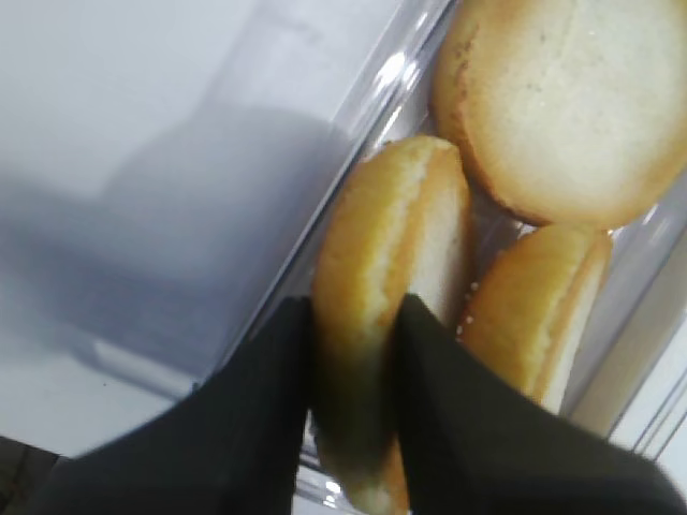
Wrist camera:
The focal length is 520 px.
1. Please compare the spot at (384, 378) and the spot at (81, 186) and say which is nearer to the camera. Reply in plain English.
The spot at (384, 378), it seems.
2. Please compare the spot at (408, 482) and the spot at (639, 267) and say which is nearer to the camera. Reply in plain English.
The spot at (408, 482), it seems.
3. Please compare the spot at (349, 474) and the spot at (150, 414) and say which is nearer to the camera. Reply in plain English.
The spot at (349, 474), it seems.
4. Any idea how far the spot at (477, 170) is from the spot at (81, 186)? Reply in plain English.
11.9 cm
5. Determine the distance from the spot at (639, 267) to the spot at (384, 378). Reply in plain English.
roughly 15.3 cm
6. Tell me how far it is between the spot at (408, 482) and the spot at (349, 474). Reply in plain English.
Straight line: 1.4 cm.
7. what is distance of the spot at (477, 170) to the camera
Reply in plain English.
I'd estimate 16.2 cm.
